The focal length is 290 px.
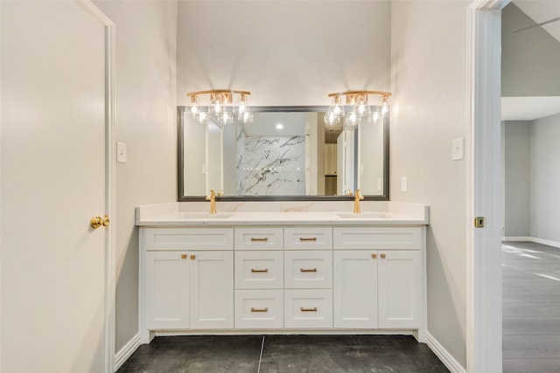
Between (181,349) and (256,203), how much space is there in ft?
3.94

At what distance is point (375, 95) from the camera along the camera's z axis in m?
2.52

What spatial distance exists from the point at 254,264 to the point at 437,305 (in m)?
1.19

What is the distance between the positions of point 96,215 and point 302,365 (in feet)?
4.68

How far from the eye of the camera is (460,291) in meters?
1.58

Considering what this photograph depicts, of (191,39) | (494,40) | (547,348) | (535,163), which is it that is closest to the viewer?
(494,40)

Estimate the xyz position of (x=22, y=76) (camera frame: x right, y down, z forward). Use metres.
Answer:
(-0.98, -0.42, 1.09)

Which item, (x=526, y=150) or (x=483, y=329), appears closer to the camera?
(x=483, y=329)

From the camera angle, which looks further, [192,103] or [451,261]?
[192,103]

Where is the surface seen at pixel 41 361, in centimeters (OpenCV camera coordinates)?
(-99, 73, 120)

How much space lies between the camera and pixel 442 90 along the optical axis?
5.67 feet

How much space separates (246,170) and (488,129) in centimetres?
171

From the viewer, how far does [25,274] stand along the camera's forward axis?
1119 mm

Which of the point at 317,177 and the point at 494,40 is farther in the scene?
the point at 317,177

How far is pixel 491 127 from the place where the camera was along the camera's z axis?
1434 millimetres

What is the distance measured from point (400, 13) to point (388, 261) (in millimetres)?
1952

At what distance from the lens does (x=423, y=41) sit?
195 cm

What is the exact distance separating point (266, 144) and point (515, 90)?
129 inches

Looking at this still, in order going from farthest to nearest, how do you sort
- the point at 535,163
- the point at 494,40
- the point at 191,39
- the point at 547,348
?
the point at 535,163 > the point at 191,39 > the point at 547,348 > the point at 494,40

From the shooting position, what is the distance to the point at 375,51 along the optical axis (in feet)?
8.18

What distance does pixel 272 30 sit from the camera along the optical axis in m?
2.48

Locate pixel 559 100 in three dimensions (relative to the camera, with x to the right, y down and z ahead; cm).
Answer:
(384, -119, 396)

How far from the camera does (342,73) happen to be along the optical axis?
98.3 inches
